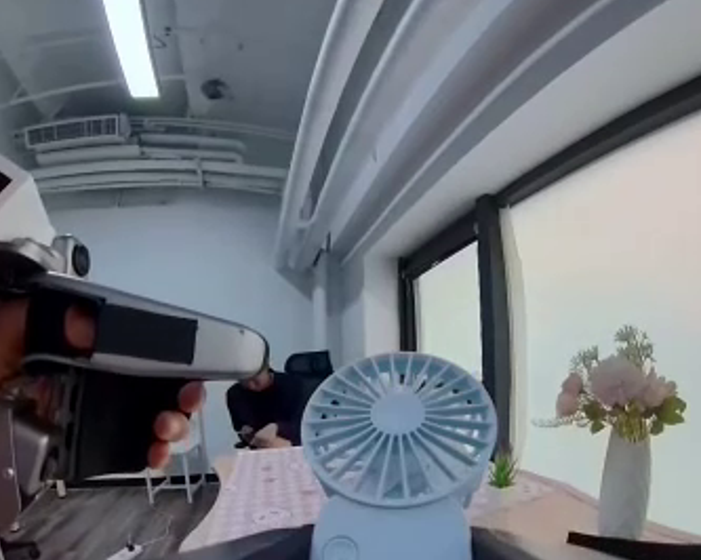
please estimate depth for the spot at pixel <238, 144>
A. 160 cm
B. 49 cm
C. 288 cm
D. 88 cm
C. 288 cm

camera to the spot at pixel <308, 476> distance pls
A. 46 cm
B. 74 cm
B. 74 cm

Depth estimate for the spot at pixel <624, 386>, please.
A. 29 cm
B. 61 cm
A. 29 cm

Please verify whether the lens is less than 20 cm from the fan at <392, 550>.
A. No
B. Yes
B. Yes

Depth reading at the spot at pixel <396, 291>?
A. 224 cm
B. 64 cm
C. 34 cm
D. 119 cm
A. 224 cm

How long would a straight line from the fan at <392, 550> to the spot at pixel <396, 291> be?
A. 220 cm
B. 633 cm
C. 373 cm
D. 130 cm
A. 220 cm

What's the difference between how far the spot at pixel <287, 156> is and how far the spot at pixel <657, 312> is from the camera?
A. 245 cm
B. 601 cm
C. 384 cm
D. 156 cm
A. 245 cm

